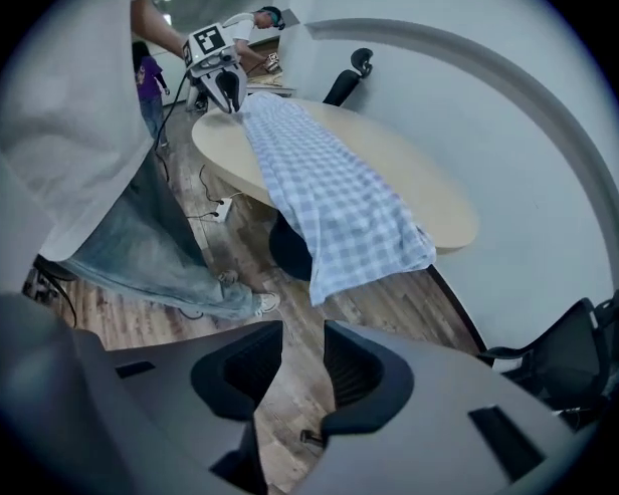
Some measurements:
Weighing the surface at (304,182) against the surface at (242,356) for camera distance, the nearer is the surface at (242,356).
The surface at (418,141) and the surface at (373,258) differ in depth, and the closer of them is the surface at (373,258).
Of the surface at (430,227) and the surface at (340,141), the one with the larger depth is the surface at (340,141).
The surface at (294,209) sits 16.5 cm from the camera.
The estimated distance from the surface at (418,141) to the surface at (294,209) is 120.7 cm.
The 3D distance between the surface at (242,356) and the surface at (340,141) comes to 40.4 cm.
